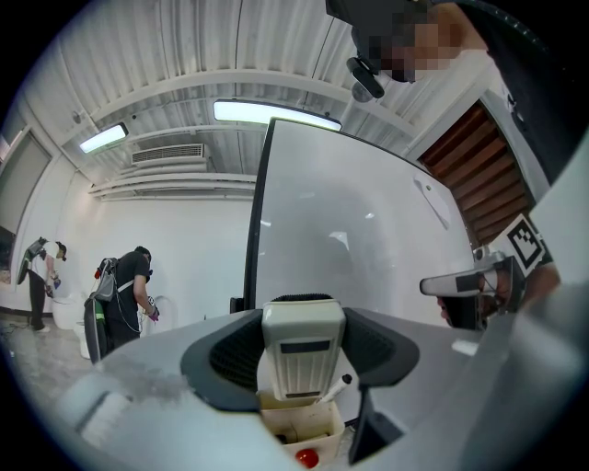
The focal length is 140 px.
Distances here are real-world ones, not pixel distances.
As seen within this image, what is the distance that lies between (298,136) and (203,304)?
2144mm

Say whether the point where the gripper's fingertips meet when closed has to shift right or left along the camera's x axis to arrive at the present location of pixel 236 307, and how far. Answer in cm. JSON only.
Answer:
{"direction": "left", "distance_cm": 10.4}

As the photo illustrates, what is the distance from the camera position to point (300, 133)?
400 mm

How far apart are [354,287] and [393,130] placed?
2034 millimetres

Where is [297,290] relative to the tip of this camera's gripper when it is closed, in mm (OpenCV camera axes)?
(-7, 42, 132)

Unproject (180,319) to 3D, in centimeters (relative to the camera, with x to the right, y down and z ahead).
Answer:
(-161.1, 113.9, 141.5)

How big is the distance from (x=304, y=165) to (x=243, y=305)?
1.169 feet

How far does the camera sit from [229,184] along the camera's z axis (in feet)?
5.932

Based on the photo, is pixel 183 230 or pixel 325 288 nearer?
pixel 325 288

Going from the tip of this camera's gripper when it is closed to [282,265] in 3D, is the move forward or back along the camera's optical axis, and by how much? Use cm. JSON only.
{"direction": "forward", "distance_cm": 14.0}

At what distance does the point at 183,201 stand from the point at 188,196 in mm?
140

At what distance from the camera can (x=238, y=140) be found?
1490 mm

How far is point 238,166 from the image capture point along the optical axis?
1863 millimetres

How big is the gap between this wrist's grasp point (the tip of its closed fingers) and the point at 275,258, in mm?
150

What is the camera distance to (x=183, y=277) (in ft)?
5.281

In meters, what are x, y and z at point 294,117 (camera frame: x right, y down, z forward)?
(-0.030, -1.077, 1.011)

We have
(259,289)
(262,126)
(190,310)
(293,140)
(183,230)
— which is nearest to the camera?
(259,289)

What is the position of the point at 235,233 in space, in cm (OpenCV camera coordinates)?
(-93.4, -6.5, 198.0)

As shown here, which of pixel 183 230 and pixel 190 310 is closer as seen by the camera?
pixel 190 310

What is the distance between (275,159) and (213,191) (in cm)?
218.7

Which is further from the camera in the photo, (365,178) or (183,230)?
(183,230)

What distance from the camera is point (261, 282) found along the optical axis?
0.756ft

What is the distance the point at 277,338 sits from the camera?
72 millimetres

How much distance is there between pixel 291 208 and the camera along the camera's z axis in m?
0.295

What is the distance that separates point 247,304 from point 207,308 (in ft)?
6.478

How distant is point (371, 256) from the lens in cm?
30.2

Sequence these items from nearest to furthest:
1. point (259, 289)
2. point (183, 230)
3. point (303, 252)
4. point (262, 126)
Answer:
point (259, 289)
point (303, 252)
point (262, 126)
point (183, 230)
